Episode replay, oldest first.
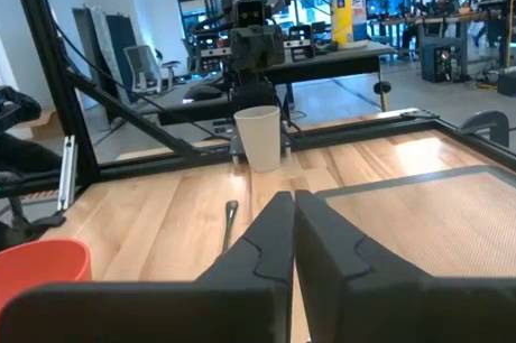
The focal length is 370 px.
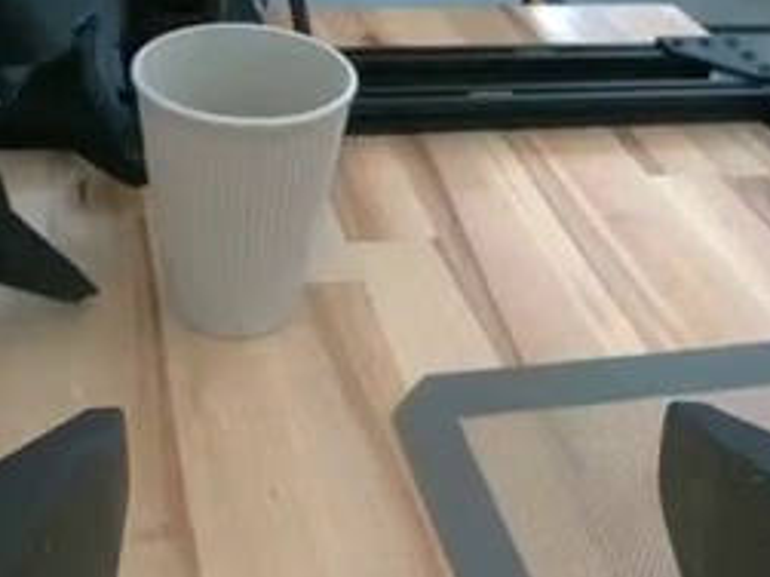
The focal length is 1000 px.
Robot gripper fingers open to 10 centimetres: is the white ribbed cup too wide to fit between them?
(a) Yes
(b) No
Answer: b
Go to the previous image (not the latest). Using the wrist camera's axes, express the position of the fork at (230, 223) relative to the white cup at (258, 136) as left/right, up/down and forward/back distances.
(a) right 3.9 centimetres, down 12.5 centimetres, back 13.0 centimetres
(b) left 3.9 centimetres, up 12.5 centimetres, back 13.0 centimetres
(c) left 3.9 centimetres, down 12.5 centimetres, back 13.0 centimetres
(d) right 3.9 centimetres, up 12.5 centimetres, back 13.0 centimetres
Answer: c
